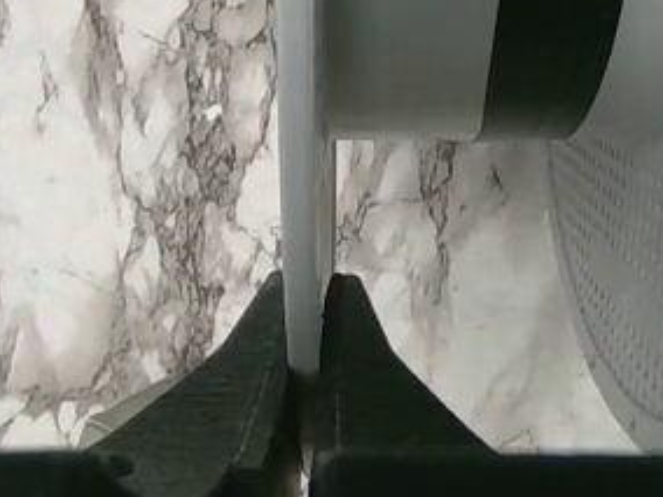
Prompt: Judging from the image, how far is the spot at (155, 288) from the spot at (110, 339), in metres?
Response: Somewhere around 0.037 m.

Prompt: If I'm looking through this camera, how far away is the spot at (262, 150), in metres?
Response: Estimated at 0.333 m.

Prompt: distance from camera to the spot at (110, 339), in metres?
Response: 0.394 m or so.

